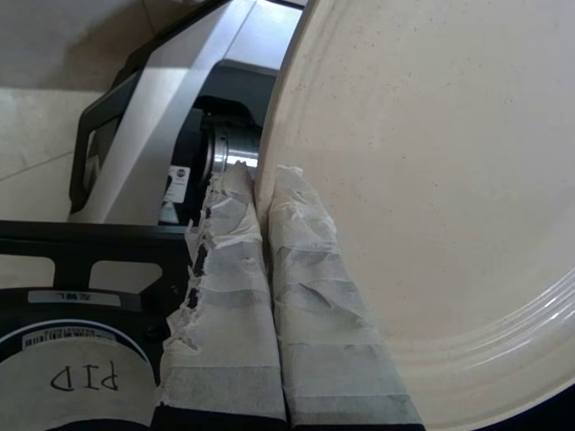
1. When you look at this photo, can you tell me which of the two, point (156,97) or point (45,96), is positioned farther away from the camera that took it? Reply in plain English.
Point (45,96) is the farther one.
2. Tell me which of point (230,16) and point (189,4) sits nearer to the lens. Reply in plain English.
Closer: point (230,16)
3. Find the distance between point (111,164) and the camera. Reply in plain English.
About 73.5 centimeters.
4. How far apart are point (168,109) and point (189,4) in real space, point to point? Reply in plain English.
~28.8 centimeters
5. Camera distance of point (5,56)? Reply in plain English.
About 82.2 centimeters.
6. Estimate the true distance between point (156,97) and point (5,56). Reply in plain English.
Roughly 32.1 centimeters in a straight line.
